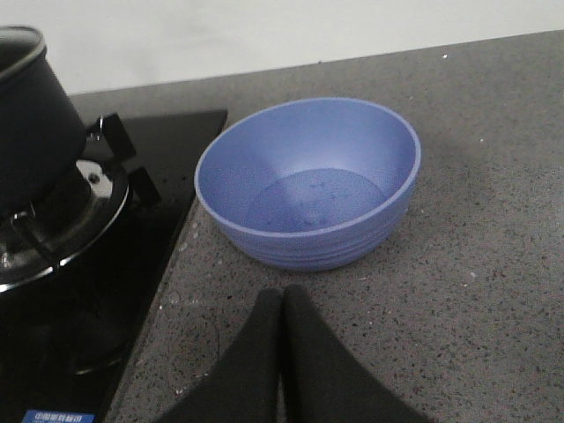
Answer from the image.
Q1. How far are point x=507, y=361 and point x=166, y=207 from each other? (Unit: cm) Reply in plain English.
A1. The actual distance between point x=507, y=361 and point x=166, y=207 is close to 27.8 centimeters.

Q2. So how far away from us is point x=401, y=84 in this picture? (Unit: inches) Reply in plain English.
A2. From the lens, point x=401, y=84 is about 18.5 inches away.

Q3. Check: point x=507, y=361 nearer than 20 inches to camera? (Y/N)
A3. Y

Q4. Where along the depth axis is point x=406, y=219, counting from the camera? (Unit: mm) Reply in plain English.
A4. Along the camera's viewing axis, point x=406, y=219 is 321 millimeters out.

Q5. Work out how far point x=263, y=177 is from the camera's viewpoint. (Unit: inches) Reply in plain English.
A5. Relative to the camera, point x=263, y=177 sits at a depth of 13.8 inches.

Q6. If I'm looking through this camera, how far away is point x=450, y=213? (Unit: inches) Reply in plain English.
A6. Point x=450, y=213 has a depth from the camera of 12.5 inches.

